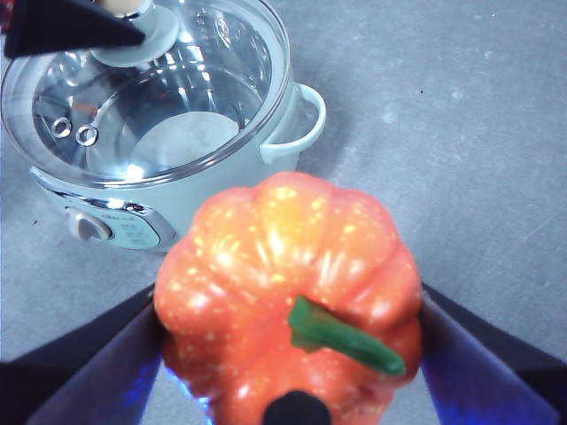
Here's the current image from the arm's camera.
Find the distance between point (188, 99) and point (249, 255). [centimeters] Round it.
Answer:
40
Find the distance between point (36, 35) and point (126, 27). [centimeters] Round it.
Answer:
6
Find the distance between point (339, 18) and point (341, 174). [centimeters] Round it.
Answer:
26
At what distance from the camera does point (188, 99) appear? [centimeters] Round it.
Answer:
46
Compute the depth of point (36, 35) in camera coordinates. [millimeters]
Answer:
247
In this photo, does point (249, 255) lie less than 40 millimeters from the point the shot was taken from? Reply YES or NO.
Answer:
NO.
